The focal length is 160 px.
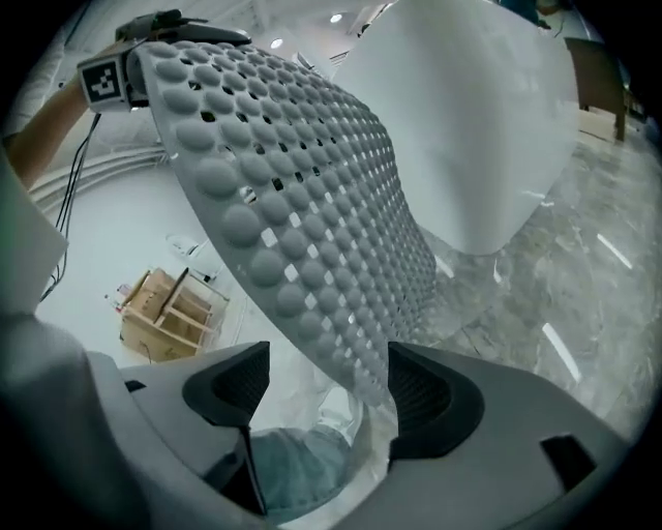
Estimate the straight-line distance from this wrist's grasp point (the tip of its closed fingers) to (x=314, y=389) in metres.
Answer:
0.41

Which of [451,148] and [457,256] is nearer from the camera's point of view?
[451,148]

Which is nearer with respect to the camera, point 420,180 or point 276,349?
point 420,180

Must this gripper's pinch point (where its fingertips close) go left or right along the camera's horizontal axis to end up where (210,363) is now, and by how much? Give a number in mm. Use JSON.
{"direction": "left", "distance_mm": 40}

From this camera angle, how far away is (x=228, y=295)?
122.8 centimetres

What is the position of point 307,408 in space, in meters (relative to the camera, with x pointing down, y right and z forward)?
(0.406, -0.055, 0.351)

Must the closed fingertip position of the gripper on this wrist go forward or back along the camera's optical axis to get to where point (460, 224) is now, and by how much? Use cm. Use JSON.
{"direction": "forward", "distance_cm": 21.9}

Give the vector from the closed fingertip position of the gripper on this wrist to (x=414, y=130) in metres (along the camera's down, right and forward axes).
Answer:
(-0.350, 0.200, 0.150)

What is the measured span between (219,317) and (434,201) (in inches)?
59.31

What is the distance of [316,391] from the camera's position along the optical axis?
0.37m

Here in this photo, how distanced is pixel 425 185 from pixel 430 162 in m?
0.09

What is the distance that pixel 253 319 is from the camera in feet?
2.60

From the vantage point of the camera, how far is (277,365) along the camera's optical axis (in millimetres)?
503

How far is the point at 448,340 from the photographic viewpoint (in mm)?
281

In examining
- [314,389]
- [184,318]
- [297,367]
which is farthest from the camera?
[184,318]

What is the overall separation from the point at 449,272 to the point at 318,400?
50.9cm

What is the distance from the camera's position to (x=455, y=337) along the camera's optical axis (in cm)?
27.3

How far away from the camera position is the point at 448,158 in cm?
23.6

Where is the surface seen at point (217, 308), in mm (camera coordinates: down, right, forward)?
(391, -975, 1206)

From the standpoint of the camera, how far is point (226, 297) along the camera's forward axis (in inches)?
48.22

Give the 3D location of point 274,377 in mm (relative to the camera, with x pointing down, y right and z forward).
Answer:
(400, -187, 474)

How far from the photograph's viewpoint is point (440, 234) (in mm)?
441

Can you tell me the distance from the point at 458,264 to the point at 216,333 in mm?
1438

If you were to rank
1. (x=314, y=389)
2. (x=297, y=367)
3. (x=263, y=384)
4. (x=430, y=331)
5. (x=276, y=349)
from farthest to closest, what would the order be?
(x=276, y=349), (x=297, y=367), (x=314, y=389), (x=430, y=331), (x=263, y=384)

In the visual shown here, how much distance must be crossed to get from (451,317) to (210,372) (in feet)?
1.43

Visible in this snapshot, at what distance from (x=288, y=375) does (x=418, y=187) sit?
2.379 ft

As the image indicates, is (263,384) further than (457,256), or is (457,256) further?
(457,256)
